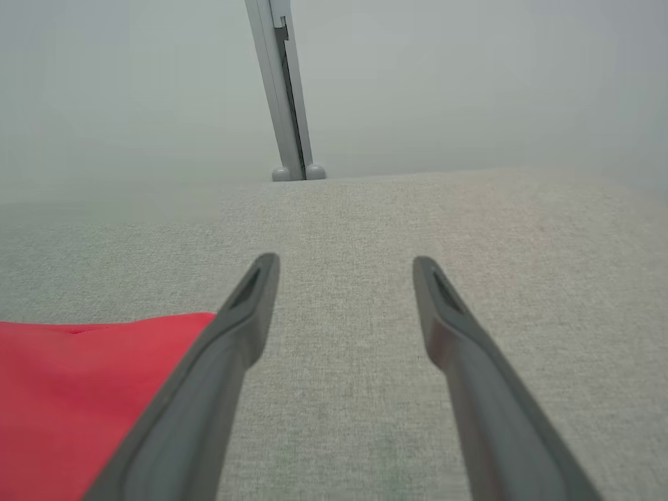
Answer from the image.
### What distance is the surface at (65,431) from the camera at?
~17.9 cm

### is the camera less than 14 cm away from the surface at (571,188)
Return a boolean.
false

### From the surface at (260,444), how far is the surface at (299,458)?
~2.2 cm

